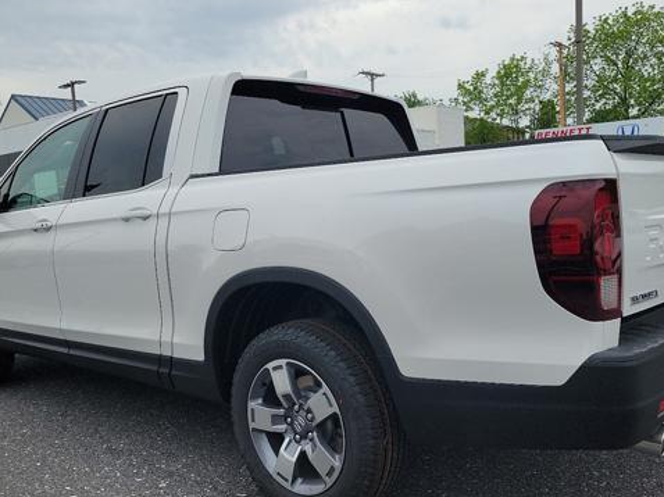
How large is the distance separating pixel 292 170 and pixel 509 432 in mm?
1257

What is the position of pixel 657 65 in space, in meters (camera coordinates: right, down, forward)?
(19.15, -10.72, 40.40)

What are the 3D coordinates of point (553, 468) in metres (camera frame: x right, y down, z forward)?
(1.03, 1.02, 3.13)

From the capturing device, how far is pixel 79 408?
427 centimetres

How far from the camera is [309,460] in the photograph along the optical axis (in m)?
2.60

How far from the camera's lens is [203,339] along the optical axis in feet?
9.68

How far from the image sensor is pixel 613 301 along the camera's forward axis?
201cm

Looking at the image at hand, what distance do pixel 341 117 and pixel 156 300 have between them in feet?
4.63

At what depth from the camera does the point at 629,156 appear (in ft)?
6.95

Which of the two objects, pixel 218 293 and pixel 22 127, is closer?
pixel 218 293

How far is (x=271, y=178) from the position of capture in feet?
8.94

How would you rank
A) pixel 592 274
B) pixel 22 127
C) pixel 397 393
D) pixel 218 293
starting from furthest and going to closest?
pixel 22 127 > pixel 218 293 > pixel 397 393 > pixel 592 274

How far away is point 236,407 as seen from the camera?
279cm

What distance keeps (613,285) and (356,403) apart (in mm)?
941

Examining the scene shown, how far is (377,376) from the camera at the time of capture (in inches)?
96.2

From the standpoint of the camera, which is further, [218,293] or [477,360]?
[218,293]

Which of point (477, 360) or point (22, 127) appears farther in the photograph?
point (22, 127)

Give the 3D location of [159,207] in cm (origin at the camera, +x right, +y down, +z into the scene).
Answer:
(-79, -19, 315)

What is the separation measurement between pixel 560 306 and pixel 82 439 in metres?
2.78

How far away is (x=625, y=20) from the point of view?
1594 inches

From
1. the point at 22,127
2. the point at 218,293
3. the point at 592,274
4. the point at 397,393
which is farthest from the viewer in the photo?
the point at 22,127

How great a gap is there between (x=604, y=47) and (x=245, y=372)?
43880 millimetres

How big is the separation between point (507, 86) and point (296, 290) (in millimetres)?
46542
